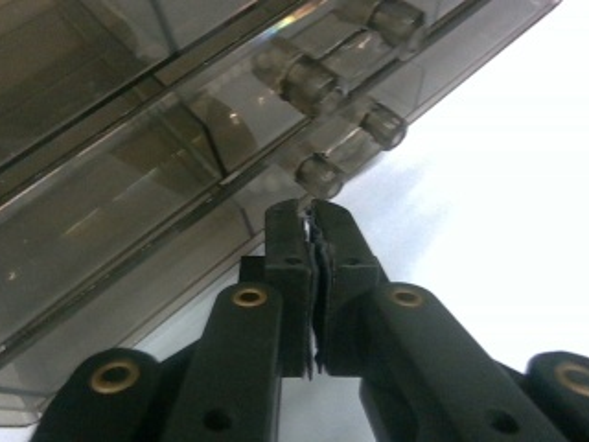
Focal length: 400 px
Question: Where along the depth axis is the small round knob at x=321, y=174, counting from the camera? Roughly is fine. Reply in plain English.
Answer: 110 millimetres from the camera.

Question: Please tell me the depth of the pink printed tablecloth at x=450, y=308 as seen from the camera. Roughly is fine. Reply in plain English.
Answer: I can't spot any pink printed tablecloth.

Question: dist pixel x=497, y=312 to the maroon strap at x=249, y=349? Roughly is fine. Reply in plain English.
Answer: I don't see a maroon strap.

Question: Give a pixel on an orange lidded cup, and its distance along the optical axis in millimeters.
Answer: This photo doesn't show any orange lidded cup.

